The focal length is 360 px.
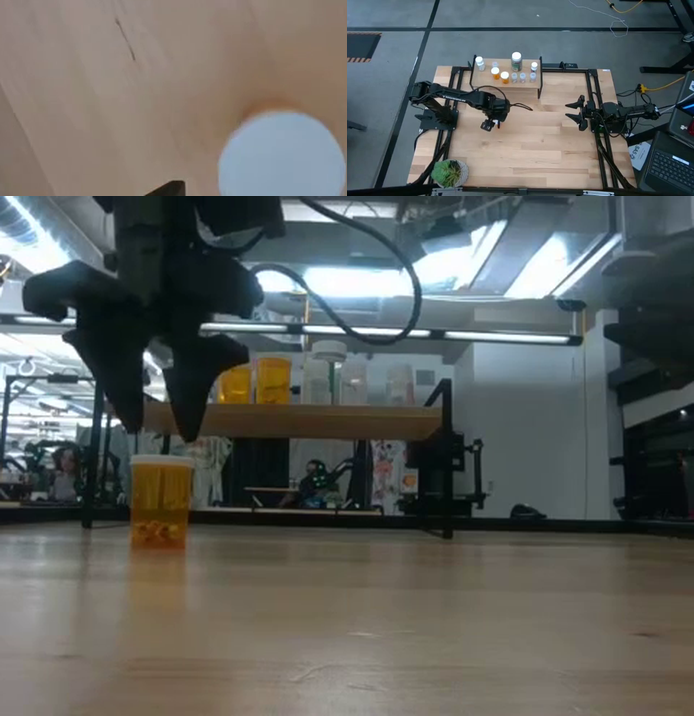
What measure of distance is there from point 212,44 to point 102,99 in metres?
0.07

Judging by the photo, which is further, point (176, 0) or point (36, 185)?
point (36, 185)

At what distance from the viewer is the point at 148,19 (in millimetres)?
186

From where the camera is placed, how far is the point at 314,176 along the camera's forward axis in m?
0.11

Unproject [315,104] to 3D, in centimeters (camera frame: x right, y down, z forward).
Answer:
(7.1, 0.3, 16.9)

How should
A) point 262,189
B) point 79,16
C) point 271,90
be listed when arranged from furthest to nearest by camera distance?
point 79,16, point 271,90, point 262,189

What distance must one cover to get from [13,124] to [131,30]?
0.08 meters

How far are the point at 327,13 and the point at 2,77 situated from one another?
0.559ft

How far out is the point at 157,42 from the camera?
18.6 centimetres

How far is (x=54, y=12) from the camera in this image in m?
0.20

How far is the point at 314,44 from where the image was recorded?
166 mm

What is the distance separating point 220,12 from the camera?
0.18 metres

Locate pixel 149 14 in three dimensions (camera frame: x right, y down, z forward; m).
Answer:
(-0.011, -0.040, 0.186)

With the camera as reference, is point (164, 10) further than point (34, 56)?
No

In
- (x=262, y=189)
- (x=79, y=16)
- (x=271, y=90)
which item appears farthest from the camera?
(x=79, y=16)

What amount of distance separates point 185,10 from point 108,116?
6.8 cm

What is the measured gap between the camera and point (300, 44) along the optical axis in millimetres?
168

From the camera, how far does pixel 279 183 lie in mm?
113

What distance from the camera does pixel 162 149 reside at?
0.628 ft

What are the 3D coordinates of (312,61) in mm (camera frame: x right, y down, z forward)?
(68, -18, 167)

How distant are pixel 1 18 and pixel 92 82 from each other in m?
0.06
